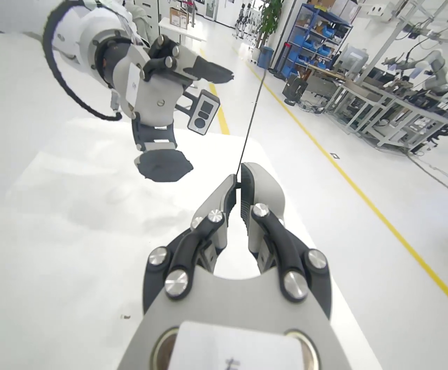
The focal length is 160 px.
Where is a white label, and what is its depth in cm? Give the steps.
Position in the image: (203, 346)
Opposite edges: (174, 345), (300, 345)
Size in pixels = 300 − 174 = 126 px
Physical size ≈ 3.7 cm
Distance = focal length × physical size ÷ size in pixels = 160 × 3.7 ÷ 126 = 4.7 cm
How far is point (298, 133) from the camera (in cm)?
245.9
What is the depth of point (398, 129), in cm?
276.9
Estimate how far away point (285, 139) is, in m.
2.20
